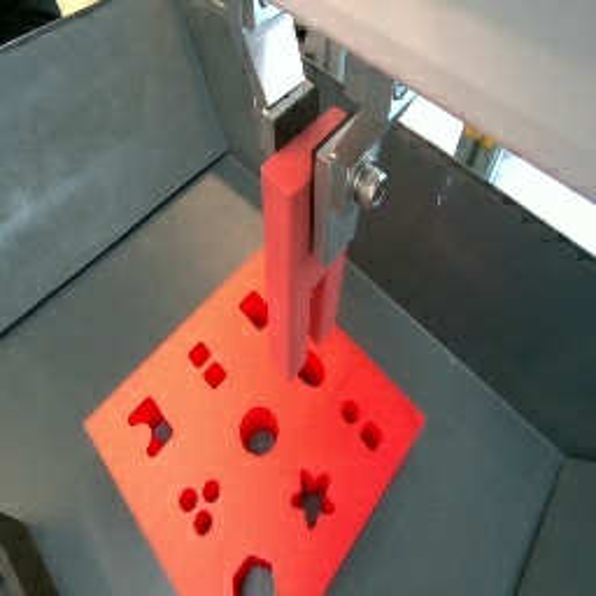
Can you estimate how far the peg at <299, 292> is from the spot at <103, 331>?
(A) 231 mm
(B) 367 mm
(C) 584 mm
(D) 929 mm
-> B
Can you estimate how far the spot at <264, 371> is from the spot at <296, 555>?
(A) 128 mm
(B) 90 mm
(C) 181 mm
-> A
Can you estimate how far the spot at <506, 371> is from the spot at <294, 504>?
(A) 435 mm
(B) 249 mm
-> B
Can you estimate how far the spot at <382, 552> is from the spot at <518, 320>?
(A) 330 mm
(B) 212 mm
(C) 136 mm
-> B
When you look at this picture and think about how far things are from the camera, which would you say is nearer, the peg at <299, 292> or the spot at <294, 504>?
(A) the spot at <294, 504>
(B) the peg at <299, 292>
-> B
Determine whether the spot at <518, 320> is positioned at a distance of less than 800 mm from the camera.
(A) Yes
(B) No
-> A
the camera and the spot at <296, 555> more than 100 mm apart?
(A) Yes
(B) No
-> A
